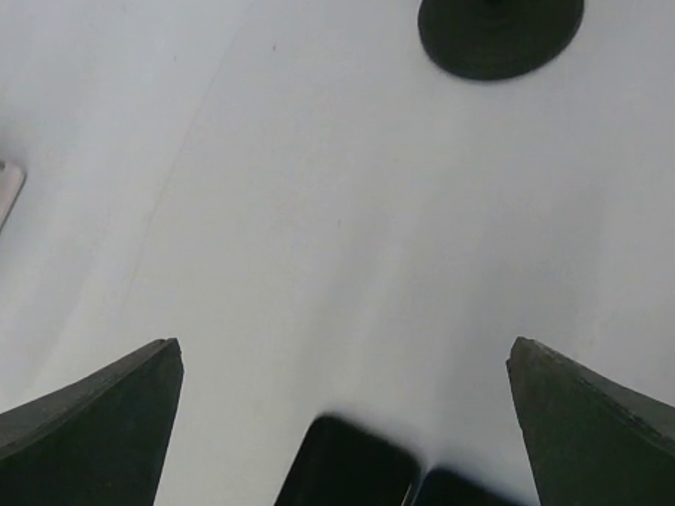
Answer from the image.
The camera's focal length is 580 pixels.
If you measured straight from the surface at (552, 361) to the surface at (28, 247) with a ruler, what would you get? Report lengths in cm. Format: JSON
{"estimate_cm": 47.3}
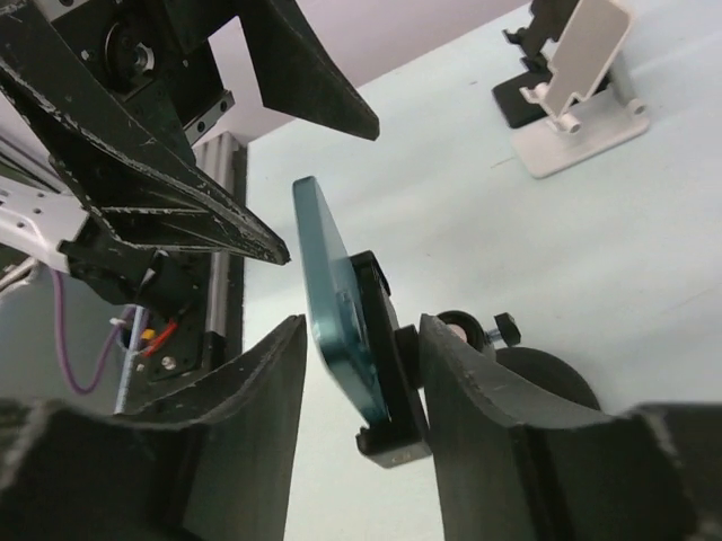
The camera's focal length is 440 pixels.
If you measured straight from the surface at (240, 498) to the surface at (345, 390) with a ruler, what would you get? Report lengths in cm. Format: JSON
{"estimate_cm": 5.8}
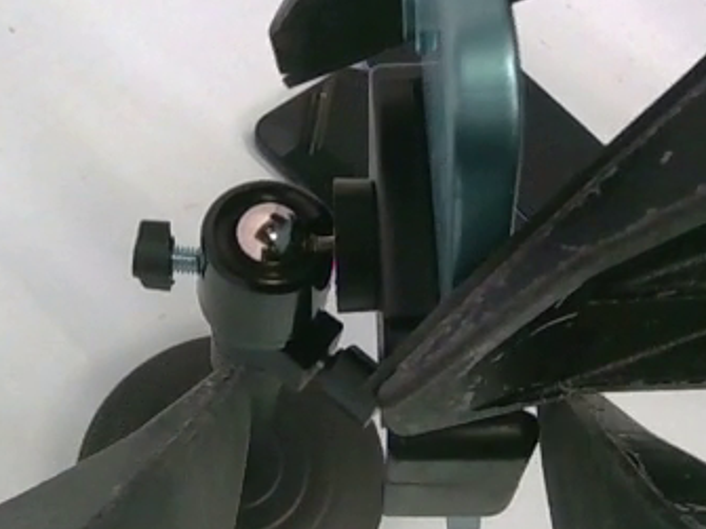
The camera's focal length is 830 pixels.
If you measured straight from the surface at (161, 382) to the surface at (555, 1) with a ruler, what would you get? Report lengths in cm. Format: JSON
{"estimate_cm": 32.0}
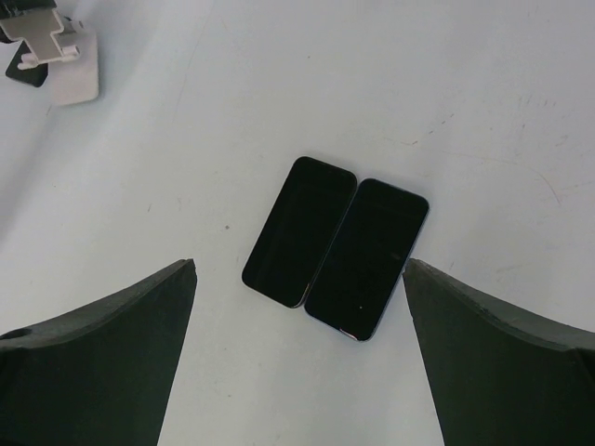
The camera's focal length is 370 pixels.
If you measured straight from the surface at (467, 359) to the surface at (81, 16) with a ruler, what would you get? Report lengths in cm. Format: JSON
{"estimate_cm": 67.2}
